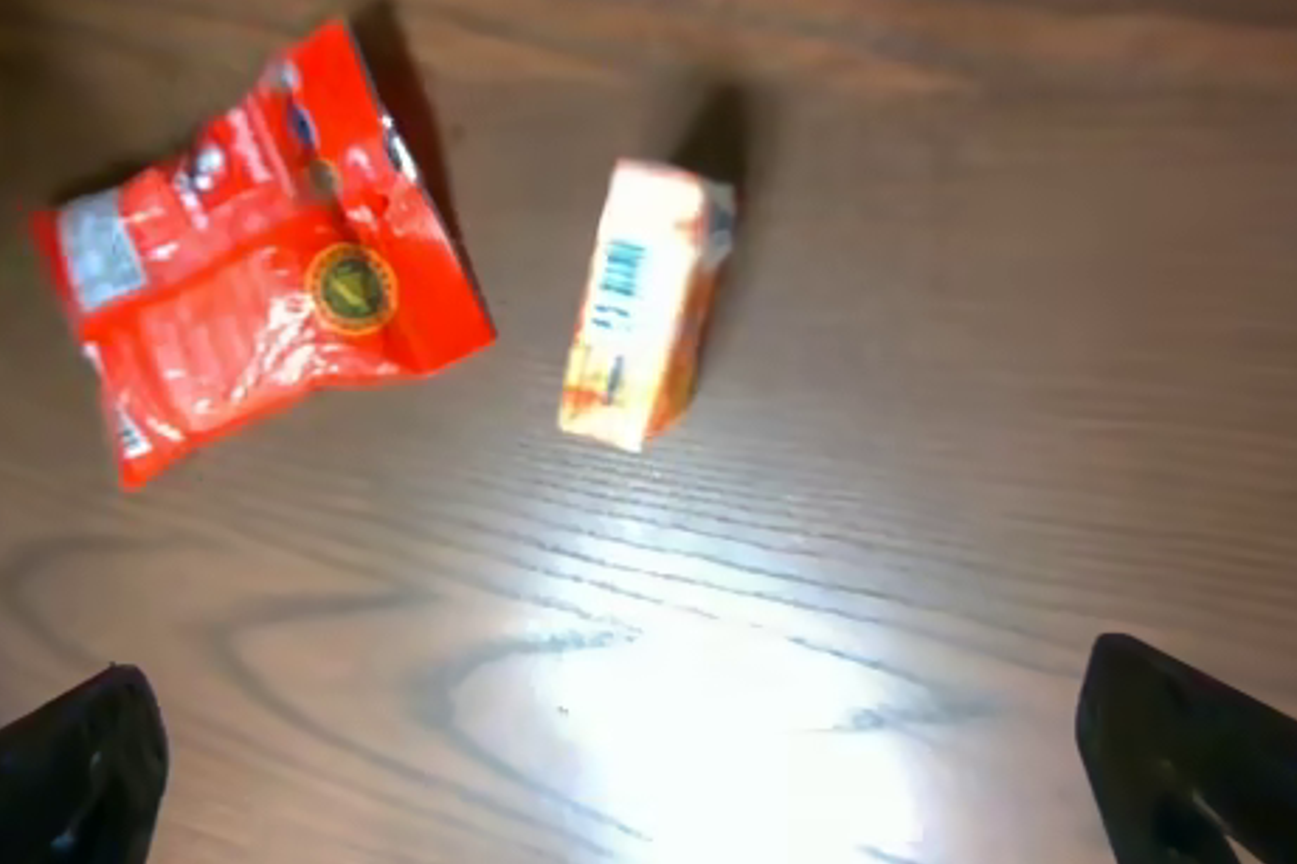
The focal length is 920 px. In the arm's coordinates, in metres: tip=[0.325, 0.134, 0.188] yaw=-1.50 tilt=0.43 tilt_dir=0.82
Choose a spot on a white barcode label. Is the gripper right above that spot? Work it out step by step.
White barcode label: at (105, 265)
Spot straight below the gripper: (793, 440)
Offset right in the image ≈ -0.229 m
Offset up in the image ≈ 0.053 m
Image right, in the arm's axes = (cos(yaw), sin(yaw)) = (cos(-1.50), sin(-1.50)) = (0.071, -0.997)
Image up, in the arm's axes = (-sin(yaw), cos(yaw)) = (0.997, 0.071)
Move = offset right · image right + offset up · image up = -0.229 · (0.071, -0.997) + 0.053 · (0.997, 0.071) = (0.037, 0.232) m
Goal = tip + move = (0.325, 0.134) + (0.037, 0.232) = (0.362, 0.366) m
Length of the move = √(0.037² + 0.232²) = 0.235 m
Lined up (within 0.02 m)? 0.235 ≥ 0.02, so no
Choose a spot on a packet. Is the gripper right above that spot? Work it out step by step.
Packet: at (260, 274)
Spot straight below the gripper: (793, 440)
Offset right in the image ≈ -0.164 m
Offset up in the image ≈ 0.050 m
Image right, in the arm's axes = (cos(yaw), sin(yaw)) = (cos(-1.50), sin(-1.50)) = (0.071, -0.997)
Image up, in the arm's axes = (-sin(yaw), cos(yaw)) = (0.997, 0.071)
Move = offset right · image right + offset up · image up = -0.164 · (0.071, -0.997) + 0.050 · (0.997, 0.071) = (0.038, 0.167) m
Goal = tip + move = (0.325, 0.134) + (0.038, 0.167) = (0.363, 0.301) m
Length of the move = √(0.038² + 0.167²) = 0.171 m
Lined up (within 0.02 m)? 0.171 ≥ 0.02, so no
